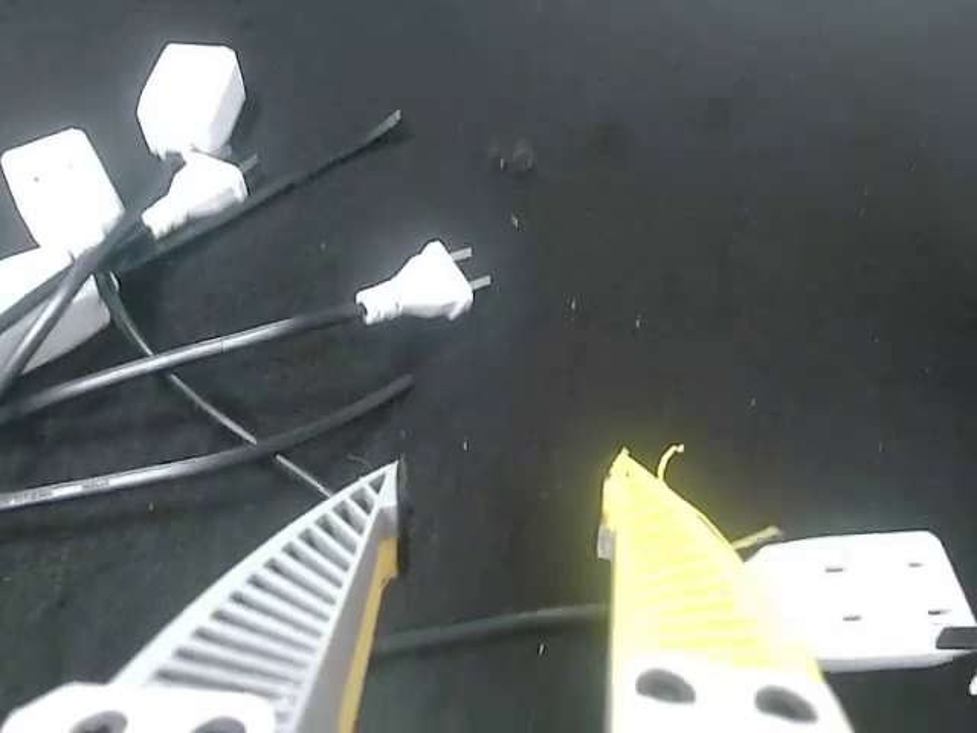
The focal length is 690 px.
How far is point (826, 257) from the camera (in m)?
0.271
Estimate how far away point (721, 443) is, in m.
0.220
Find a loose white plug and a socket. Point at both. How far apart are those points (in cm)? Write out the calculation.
Loose white plug: at (417, 286), depth ≈ 22.8 cm
Socket: at (855, 600), depth ≈ 17.1 cm
Gap in the image plane ≈ 13.9 cm
Depth gap = 22.8 - 17.1 = 5.7 cm
Total distance = √(gap in the image plane² + depth gap²) = √(13.9² + 5.7²) = 15.0 cm
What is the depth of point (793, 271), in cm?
26.6
